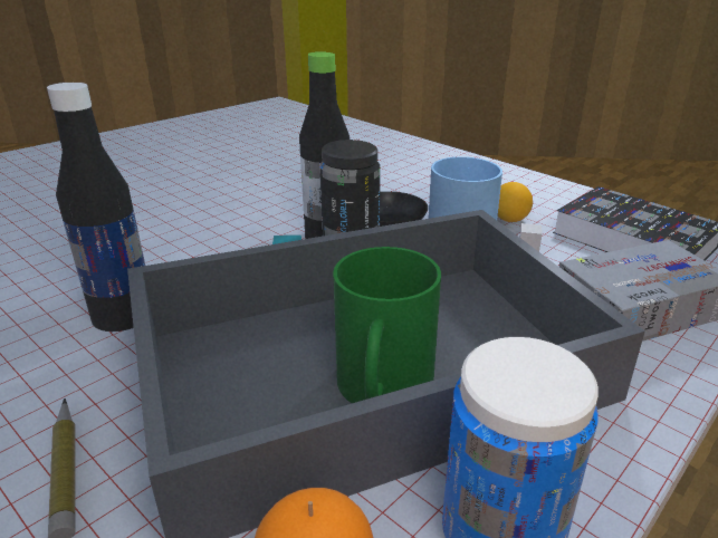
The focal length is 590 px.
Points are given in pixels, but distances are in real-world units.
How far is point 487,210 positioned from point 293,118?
659 mm

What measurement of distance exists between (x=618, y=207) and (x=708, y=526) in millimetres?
1084

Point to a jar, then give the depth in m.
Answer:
(518, 445), 0.308 m

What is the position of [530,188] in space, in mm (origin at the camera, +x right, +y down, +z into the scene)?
(278, -131, 936)

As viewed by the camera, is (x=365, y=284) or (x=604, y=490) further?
(x=365, y=284)

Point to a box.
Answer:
(657, 286)

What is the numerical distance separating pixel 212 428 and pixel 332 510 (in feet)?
0.581

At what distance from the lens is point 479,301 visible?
641 millimetres

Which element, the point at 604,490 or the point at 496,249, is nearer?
the point at 604,490

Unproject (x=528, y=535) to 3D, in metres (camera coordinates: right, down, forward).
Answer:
(0.098, 0.155, 0.337)

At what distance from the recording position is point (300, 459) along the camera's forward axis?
39.3cm

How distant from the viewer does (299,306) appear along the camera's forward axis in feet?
2.094

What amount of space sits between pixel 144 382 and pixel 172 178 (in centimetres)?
60.5

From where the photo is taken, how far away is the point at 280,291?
622 mm

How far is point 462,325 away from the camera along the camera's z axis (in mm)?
603

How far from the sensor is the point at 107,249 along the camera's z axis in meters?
0.566

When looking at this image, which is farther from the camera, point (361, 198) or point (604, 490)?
point (361, 198)

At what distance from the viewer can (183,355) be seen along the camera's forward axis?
56.9cm

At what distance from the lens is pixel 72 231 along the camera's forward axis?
0.558 metres

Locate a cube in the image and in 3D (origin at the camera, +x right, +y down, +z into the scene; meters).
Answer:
(532,234), at (0.220, -0.043, 0.737)

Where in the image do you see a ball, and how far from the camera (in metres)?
[514,202], 0.788 metres
